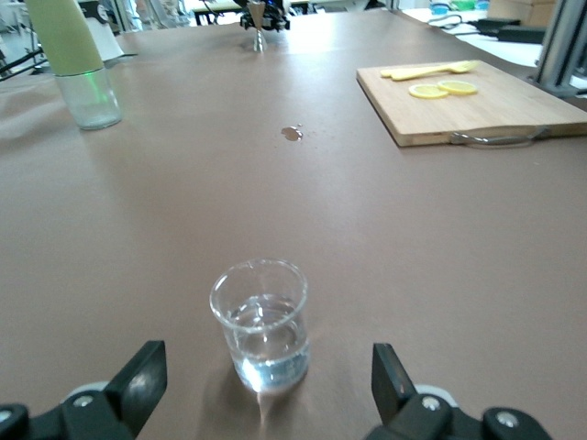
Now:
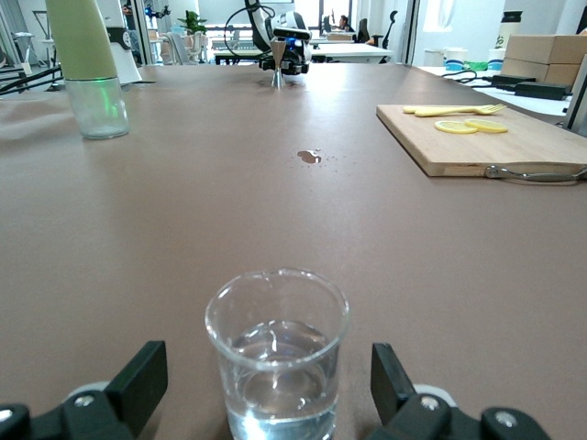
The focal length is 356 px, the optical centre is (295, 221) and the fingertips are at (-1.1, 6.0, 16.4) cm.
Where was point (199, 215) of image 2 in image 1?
[196, 204]
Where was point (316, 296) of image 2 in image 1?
[286, 276]
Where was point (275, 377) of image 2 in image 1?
[265, 334]
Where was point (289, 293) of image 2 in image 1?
[268, 275]
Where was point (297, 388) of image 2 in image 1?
[282, 339]
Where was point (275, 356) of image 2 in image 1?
[262, 319]
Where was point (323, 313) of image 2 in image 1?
[291, 286]
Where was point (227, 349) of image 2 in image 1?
[226, 321]
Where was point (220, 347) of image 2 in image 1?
[221, 320]
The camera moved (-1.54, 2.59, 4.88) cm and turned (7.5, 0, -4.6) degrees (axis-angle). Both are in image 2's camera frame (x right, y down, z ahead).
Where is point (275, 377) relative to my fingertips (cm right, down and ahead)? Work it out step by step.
In image 1: (265, 334)
Lens distortion: small
Without the rotation = (265, 334) rotated by (-7.5, 0, 4.6) degrees = (252, 385)
Shift in x = 252 - 275 = -23 px
Pixels from centre = 252 - 295 = -43 px
Depth = (focal length * move right - pixels from centre * move ahead) / shift = (356 * (-1.54) - (-43) * 4.88) / (-23) = (-548.24 - (-209.84)) / (-23) = -338.4 / (-23) = 14.7 cm
Right of the camera = (x - centre x) * depth / focal length = (275 - 295) * 14.7 / 356 = -0.8 cm
Down from the camera = (y - centre y) * depth / focal length = (377 - 221) * 14.7 / 356 = 6.4 cm
From the fingertips = (right, down, depth) - fingertips = (-0.8, 6.4, 14.7) - (-1.1, 6.0, 16.4) = (0.3, 0.4, -1.7) cm
Between the fingers? yes
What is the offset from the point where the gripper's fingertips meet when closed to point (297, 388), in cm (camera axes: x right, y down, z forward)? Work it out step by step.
In image 1: (282, 339)
Lens distortion: small
Without the rotation = (282, 339) rotated by (-7.5, 0, 4.6) degrees = (269, 392)
Shift in x = 269 - 297 = -28 px
Pixels from centre = 269 - 295 = -26 px
Depth = (focal length * move right - pixels from centre * move ahead) / shift = (356 * (-1.54) - (-26) * 4.88) / (-28) = (-548.24 - (-126.88)) / (-28) = -421.36 / (-28) = 15.0 cm
Right of the camera = (x - centre x) * depth / focal length = (297 - 295) * 15.0 / 356 = 0.1 cm
Down from the camera = (y - centre y) * depth / focal length = (388 - 221) * 15.0 / 356 = 7.0 cm
From the fingertips = (right, down, depth) - fingertips = (0.1, 7.0, 15.0) - (-1.1, 6.0, 16.4) = (1.2, 1.0, -1.4) cm
Between the fingers? yes
